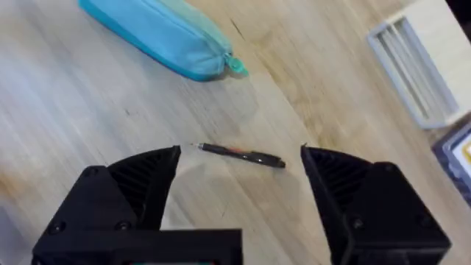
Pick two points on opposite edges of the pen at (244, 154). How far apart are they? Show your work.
Actual size ≈ 13.3 cm
Endpoints: (198, 143), (285, 164)
Size in pixels = √((285 - 198)² + (164 - 143)²) = 89 px
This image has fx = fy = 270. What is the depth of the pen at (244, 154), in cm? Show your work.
Distance from the camera = focal length · actual size / size in pixels = 270 · 13.3 / 89 = 40.3 cm
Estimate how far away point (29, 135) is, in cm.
36.9
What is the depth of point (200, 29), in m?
0.332
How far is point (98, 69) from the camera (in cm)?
39.0
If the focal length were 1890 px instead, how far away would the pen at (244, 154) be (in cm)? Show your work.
Distance from the camera = focal length · actual size / size in pixels = 1890 · 13.3 / 89 = 282.4 cm
